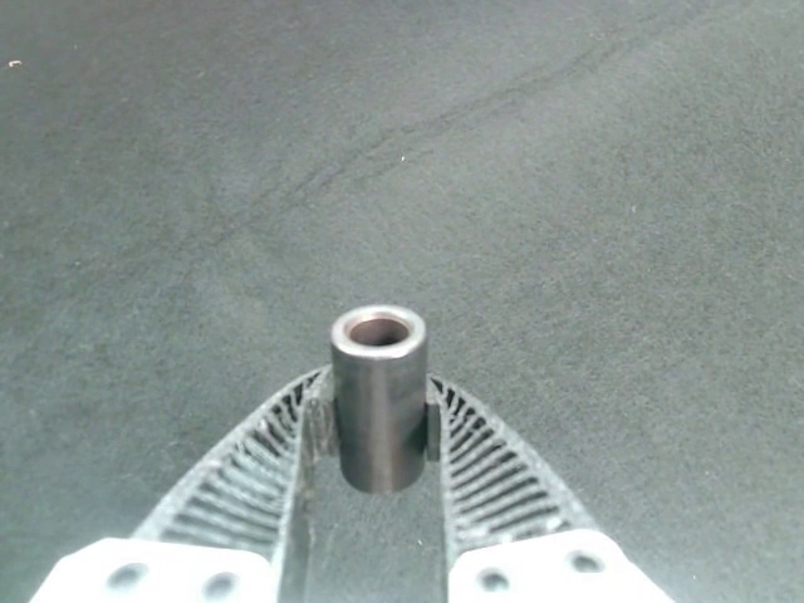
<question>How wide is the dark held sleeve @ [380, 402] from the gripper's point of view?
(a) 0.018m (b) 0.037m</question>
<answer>(a)</answer>
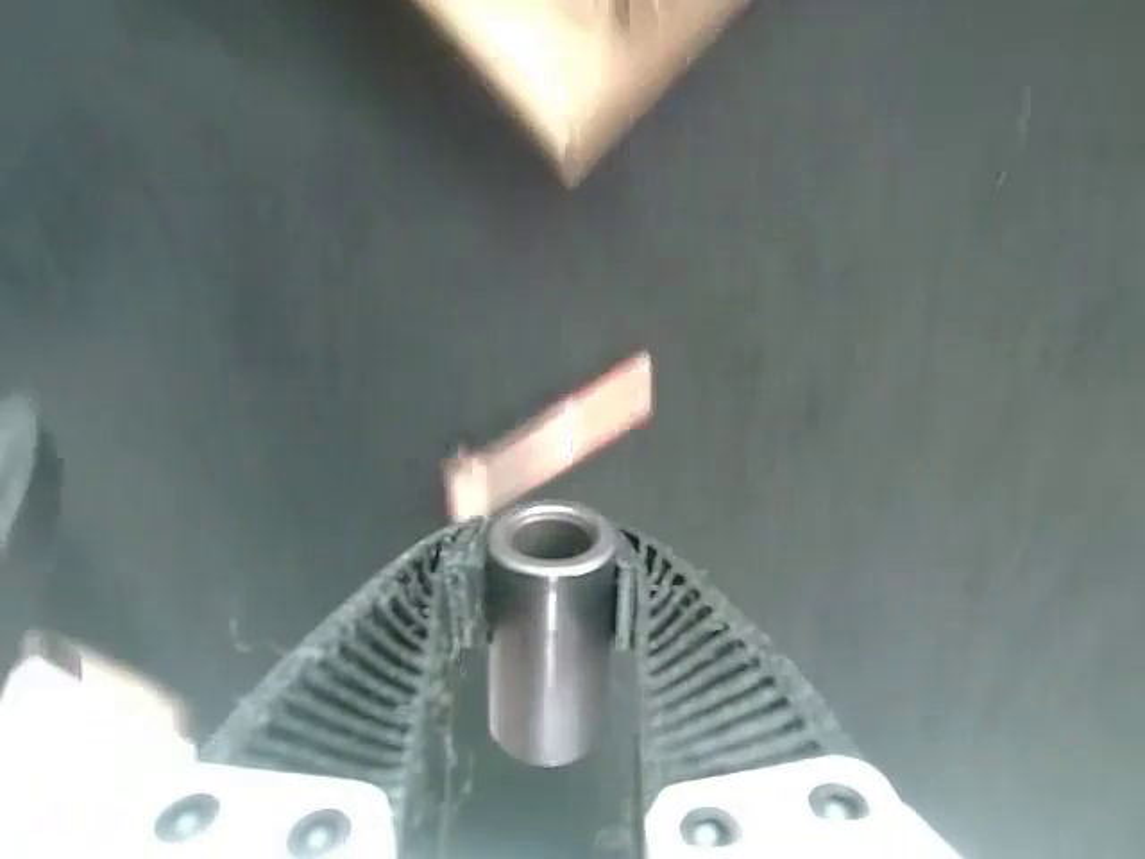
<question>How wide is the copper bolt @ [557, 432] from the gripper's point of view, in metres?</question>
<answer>0.021m</answer>
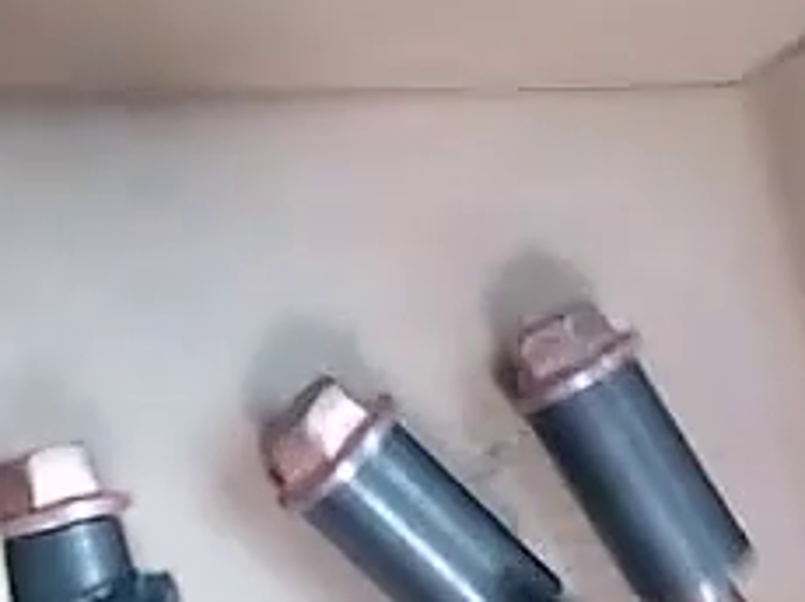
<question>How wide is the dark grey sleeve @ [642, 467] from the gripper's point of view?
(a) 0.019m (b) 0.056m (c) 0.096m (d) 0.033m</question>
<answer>(a)</answer>
